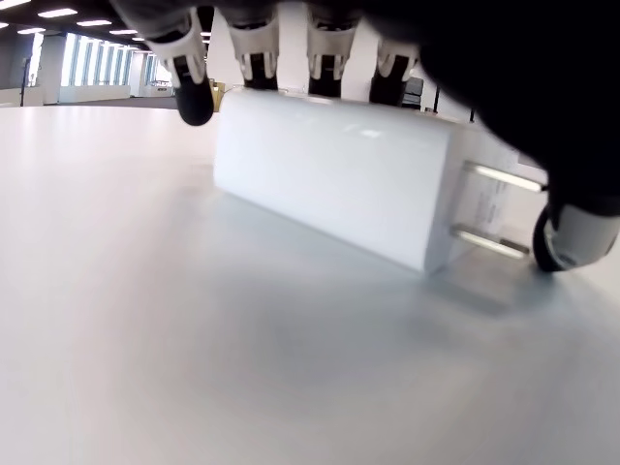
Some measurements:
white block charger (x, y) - (334, 179)
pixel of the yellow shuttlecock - yellow shuttlecock not visible
